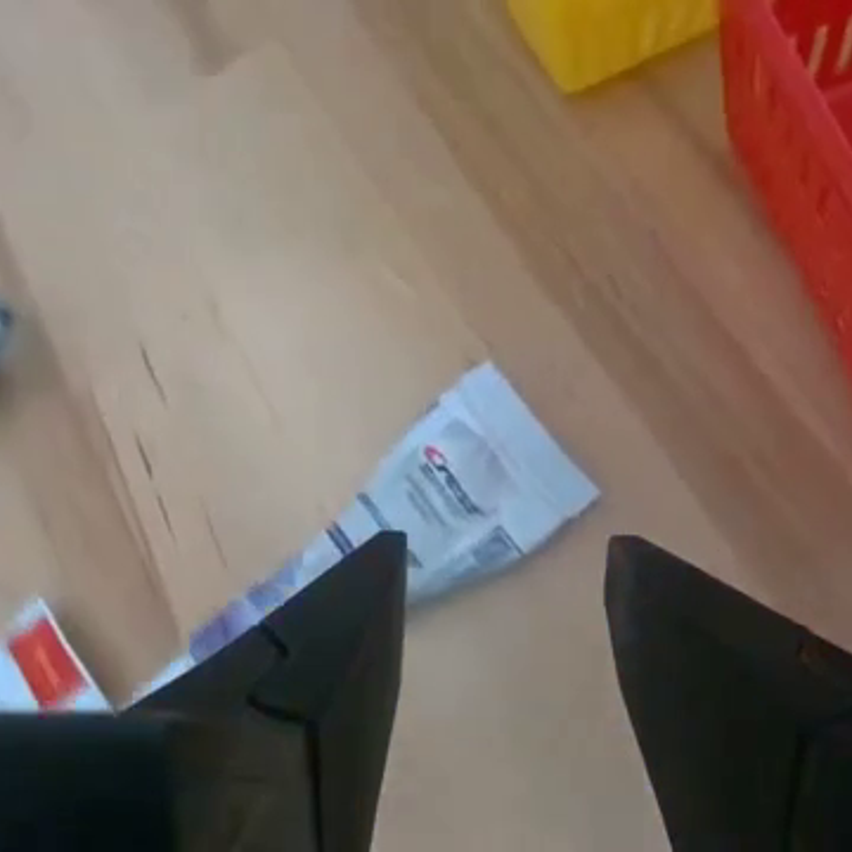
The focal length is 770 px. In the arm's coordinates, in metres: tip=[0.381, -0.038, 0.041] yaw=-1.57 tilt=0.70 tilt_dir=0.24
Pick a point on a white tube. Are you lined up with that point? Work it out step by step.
White tube: pixel (455, 498)
Where the gripper would land if lowered vertically: (549, 600)
Offset right in the picture ≈ -0.017 m
Offset up in the picture ≈ 0.019 m
Picture right, in the arm's axes = (cos(yaw), sin(yaw)) = (cos(-1.57), sin(-1.57)) = (0.001, -1.000)
Picture up, in the arm's axes = (-sin(yaw), cos(yaw)) = (1.000, 0.001)
Move = offset right × picture right + offset up × picture up = -0.017 × (0.001, -1.000) + 0.019 × (1.000, 0.001) = (0.019, 0.017) m
Target = tip + move = (0.381, -0.038) + (0.019, 0.017) = (0.400, -0.021) m
Length of the move = √(0.019² + 0.017²) = 0.025 m
Lined up (within 0.02 m)? 0.025 ≥ 0.02, so no
